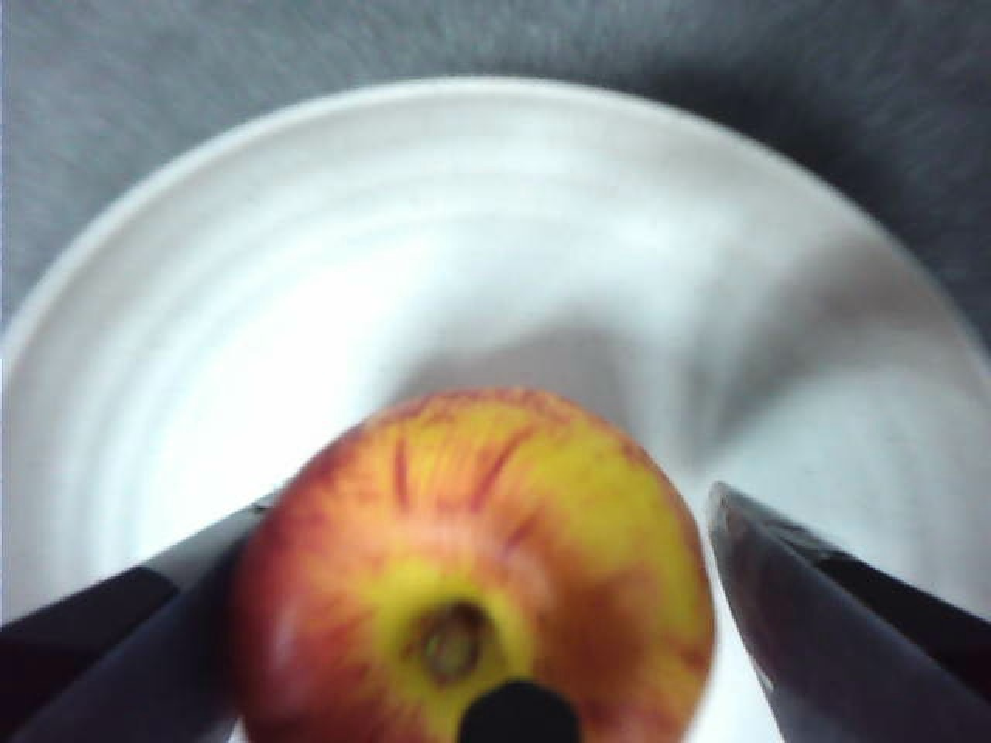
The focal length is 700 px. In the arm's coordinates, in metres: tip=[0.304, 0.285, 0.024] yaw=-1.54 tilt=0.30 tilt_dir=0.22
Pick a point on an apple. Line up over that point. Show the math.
Apple: at (480, 540)
Going straight down, the gripper lands at: (507, 504)
Offset right in the image ≈ -0.001 m
Offset up in the image ≈ 0.009 m (measured parallel to the ground, though from here the point appears below the landing spot)
Image right, in the arm's axes = (cos(yaw), sin(yaw)) = (cos(-1.54), sin(-1.54)) = (0.031, -1.000)
Image up, in the arm's axes = (-sin(yaw), cos(yaw)) = (1.000, 0.031)
Move = offset right × image right + offset up × image up = -0.001 × (0.031, -1.000) + 0.009 × (1.000, 0.031) = (0.009, 0.001) m
Goal = tip + move = (0.304, 0.285) + (0.009, 0.001) = (0.313, 0.286) m
Length of the move = √(0.009² + 0.001²) = 0.009 m
Lined up before moving (within 0.02 m)? 0.009 < 0.02, so yes
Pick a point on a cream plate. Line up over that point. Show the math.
Cream plate: at (369, 248)
Going straight down, the gripper lands at: (507, 504)
Offset right in the image ≈ -0.027 m
Offset up in the image ≈ 0.049 m
Image right, in the arm's axes = (cos(yaw), sin(yaw)) = (cos(-1.54), sin(-1.54)) = (0.031, -1.000)
Image up, in the arm's axes = (-sin(yaw), cos(yaw)) = (1.000, 0.031)
Move = offset right × image right + offset up × image up = -0.027 × (0.031, -1.000) + 0.049 × (1.000, 0.031) = (0.048, 0.029) m
Goal = tip + move = (0.304, 0.285) + (0.048, 0.029) = (0.352, 0.314) m
Length of the move = √(0.048² + 0.029²) = 0.056 m
Lined up before moving (within 0.02 m)? 0.056 ≥ 0.02, so no
